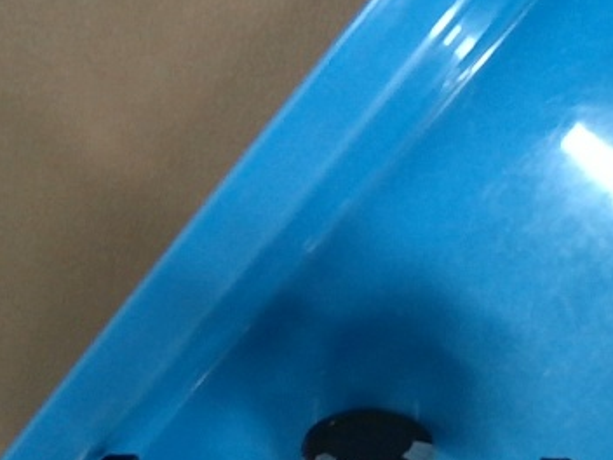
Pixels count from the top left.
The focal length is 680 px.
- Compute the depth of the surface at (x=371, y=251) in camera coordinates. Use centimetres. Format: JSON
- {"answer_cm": 15.3}
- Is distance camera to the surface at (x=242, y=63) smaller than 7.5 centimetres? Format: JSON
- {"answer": false}
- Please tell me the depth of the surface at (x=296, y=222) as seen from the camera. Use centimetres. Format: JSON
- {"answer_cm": 12.7}
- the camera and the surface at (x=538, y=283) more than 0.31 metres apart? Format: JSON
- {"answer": false}
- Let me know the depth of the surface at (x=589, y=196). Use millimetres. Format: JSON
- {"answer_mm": 146}
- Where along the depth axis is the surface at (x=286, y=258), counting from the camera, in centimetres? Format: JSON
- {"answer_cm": 14.8}
